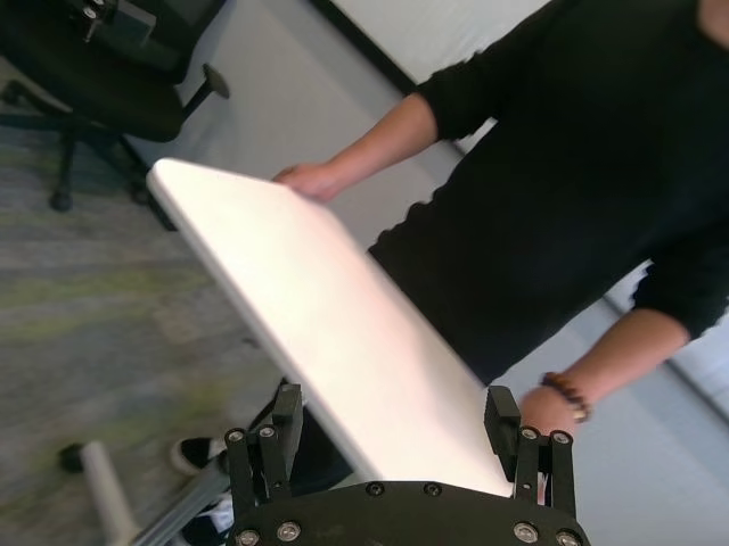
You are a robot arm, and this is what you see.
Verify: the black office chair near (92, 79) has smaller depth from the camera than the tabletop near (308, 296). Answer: Nope
